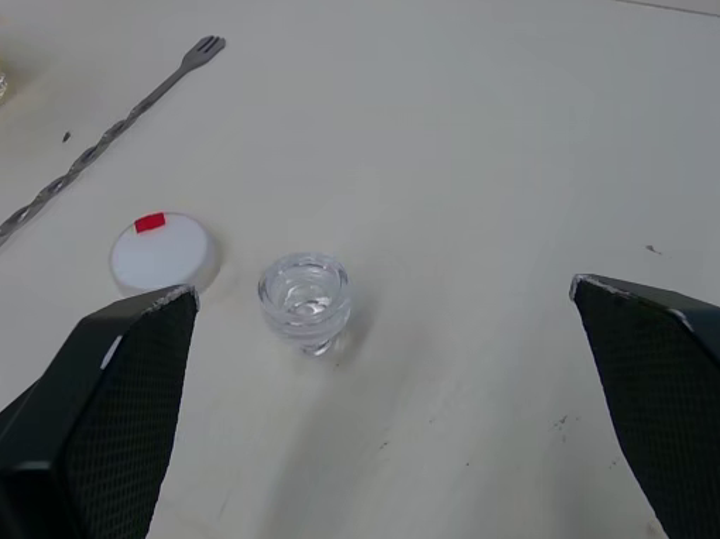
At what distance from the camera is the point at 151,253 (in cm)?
19.9

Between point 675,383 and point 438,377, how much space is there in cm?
10.6

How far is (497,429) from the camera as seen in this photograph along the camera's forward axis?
0.542ft

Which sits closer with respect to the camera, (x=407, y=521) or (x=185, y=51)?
(x=407, y=521)

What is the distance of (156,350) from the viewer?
7.9 centimetres

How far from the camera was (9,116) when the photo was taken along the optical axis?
10.86 inches

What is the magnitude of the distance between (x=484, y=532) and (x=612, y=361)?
77 millimetres

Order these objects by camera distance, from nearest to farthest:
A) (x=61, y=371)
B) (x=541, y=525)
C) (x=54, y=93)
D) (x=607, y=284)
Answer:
(x=61, y=371)
(x=607, y=284)
(x=541, y=525)
(x=54, y=93)

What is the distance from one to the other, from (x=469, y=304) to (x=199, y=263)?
9.6cm

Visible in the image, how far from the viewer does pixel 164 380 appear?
82mm

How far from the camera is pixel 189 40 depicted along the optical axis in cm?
30.9

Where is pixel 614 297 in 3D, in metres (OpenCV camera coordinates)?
(0.041, 0.004, 0.091)

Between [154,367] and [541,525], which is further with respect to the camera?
[541,525]

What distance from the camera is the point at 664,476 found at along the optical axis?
0.078m

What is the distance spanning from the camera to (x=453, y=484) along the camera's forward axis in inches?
6.16

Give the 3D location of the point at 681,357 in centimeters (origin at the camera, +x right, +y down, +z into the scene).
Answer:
(4.2, 1.1, 7.4)

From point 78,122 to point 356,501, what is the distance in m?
0.227

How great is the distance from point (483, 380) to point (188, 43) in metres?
0.250

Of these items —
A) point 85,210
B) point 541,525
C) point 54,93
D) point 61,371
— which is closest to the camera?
point 61,371

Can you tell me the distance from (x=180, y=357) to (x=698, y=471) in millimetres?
75

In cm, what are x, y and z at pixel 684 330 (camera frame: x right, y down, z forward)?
(4.2, 0.8, 7.3)

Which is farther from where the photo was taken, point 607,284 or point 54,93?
point 54,93

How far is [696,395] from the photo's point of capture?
0.232ft
